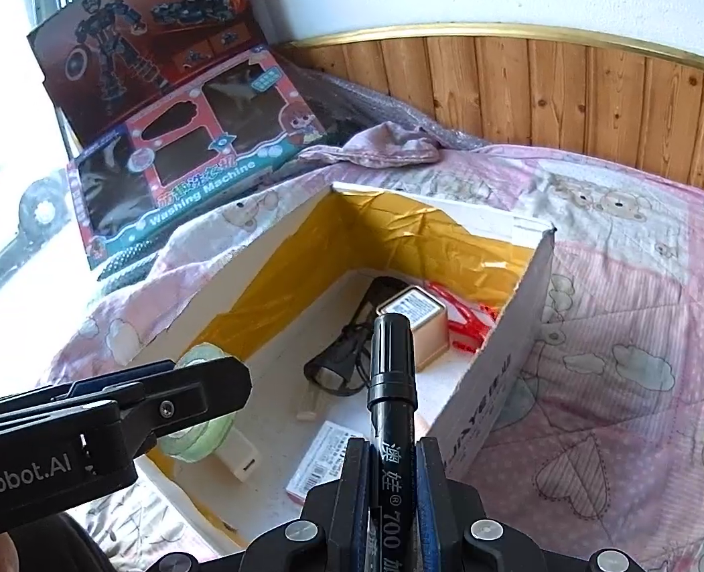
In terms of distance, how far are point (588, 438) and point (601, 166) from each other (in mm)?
472

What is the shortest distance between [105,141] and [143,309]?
0.455 meters

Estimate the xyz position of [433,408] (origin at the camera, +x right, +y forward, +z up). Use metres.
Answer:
(0.067, 0.326, -0.101)

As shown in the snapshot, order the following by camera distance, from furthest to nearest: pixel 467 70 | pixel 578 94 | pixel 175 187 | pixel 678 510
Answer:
pixel 175 187 > pixel 467 70 > pixel 578 94 > pixel 678 510

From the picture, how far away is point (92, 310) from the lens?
46.4 centimetres

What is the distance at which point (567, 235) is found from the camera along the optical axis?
1.502 ft

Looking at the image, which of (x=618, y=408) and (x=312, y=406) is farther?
(x=312, y=406)

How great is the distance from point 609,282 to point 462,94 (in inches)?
17.26

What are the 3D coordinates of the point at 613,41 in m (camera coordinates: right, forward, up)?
(0.359, 0.430, 0.374)

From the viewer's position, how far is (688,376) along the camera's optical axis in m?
0.276

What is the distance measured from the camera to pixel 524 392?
0.315m

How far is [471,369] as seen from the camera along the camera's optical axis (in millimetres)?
202

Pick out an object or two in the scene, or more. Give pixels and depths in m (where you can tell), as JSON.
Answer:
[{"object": "box", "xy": [499, 383]}, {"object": "black marker", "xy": [390, 436], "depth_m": 0.114}, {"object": "black cable", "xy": [336, 362]}, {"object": "small tin", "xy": [416, 318]}]

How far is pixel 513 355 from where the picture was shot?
0.267 m

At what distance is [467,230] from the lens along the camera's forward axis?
0.345 meters

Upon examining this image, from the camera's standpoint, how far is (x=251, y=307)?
0.371 metres

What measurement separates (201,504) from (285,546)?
285mm

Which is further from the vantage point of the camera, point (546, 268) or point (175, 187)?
point (175, 187)
